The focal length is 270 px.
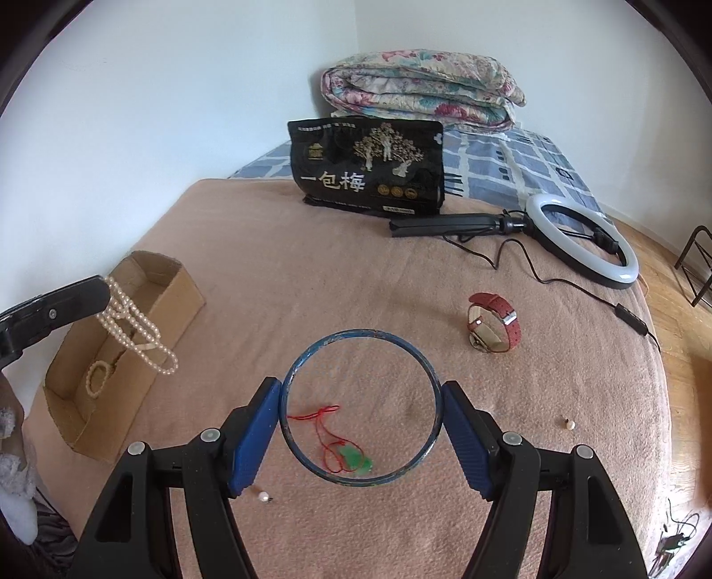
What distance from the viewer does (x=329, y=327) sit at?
279 millimetres

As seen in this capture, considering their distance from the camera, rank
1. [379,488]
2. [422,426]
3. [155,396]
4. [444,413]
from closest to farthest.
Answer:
[444,413]
[379,488]
[422,426]
[155,396]

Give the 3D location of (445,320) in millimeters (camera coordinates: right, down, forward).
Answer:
(91, 11, 276)

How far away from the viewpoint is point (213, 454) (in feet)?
0.21

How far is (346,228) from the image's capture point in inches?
15.27

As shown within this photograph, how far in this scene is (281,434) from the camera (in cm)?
21.0

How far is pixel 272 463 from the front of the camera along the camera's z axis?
194 millimetres

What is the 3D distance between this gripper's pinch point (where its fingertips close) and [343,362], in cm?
12.5

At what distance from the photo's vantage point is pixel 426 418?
0.21 metres

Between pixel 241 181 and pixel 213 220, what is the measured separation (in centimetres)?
14.8

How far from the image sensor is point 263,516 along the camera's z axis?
0.16 meters

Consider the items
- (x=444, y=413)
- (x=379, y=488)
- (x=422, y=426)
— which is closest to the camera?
(x=444, y=413)

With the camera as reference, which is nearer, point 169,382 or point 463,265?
point 169,382

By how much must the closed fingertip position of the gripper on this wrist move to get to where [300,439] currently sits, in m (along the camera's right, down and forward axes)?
(-0.049, 0.072, 0.078)

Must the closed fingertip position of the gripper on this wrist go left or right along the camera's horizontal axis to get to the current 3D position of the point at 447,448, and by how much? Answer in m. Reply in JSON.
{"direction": "right", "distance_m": 0.071}

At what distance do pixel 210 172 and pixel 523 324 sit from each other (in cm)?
76.2

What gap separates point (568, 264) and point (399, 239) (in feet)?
0.86

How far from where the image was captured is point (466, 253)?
1.117 feet

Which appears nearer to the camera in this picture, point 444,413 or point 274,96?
point 444,413

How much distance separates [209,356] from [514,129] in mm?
1443

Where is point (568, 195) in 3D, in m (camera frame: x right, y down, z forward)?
(0.538, -0.293, 0.503)

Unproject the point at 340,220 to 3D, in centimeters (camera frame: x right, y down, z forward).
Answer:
(-2.6, -13.7, 40.3)

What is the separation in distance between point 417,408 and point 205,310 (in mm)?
270

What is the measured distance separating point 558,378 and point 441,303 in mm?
154

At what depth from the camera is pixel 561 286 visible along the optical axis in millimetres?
294

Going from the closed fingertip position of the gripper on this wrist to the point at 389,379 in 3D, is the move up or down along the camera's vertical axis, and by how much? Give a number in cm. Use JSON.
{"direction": "down", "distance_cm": 2.5}

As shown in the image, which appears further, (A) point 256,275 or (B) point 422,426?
(A) point 256,275
